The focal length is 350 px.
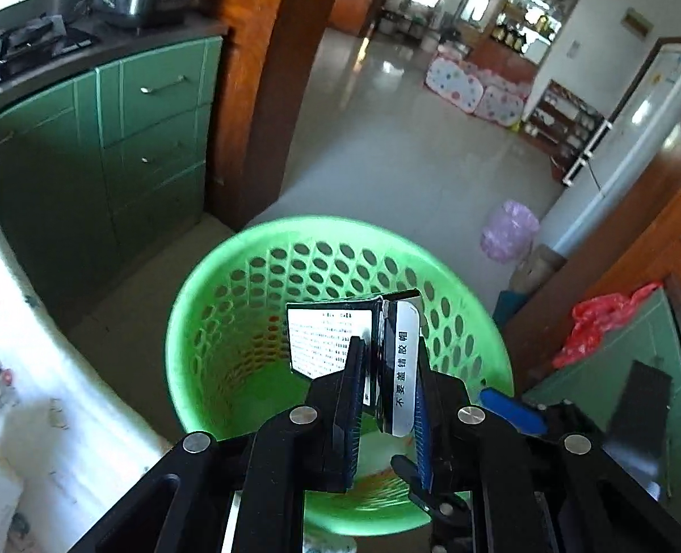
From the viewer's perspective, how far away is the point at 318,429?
76 mm

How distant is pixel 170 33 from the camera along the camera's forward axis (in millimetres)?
607

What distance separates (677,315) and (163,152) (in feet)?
4.527

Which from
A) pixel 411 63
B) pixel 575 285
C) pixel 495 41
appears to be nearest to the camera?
pixel 575 285

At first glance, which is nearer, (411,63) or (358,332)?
(358,332)

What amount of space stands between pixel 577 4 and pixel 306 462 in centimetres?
436.6

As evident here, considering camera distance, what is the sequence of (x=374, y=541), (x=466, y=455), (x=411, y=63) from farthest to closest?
(x=411, y=63), (x=374, y=541), (x=466, y=455)

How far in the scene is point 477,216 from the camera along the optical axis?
6.141ft

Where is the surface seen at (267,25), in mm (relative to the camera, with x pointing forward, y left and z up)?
(737, 219, 650)

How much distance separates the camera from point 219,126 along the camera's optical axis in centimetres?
99.8

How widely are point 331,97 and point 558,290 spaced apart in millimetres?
2108

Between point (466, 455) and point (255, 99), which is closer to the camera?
point (466, 455)

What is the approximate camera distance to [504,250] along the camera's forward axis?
5.211ft

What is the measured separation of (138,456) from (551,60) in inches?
168.32

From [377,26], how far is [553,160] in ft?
10.990

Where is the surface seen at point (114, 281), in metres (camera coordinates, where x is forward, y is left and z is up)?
(0.965, 0.736, -0.024)

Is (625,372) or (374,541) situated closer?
(625,372)

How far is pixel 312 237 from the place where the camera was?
32.2 centimetres

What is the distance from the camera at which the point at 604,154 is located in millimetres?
1272

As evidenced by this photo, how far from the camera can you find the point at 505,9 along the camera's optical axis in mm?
3085

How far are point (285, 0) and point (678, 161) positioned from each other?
3.571ft

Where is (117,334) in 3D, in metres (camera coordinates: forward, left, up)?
(0.906, 0.688, -0.183)

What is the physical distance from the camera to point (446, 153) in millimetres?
2286
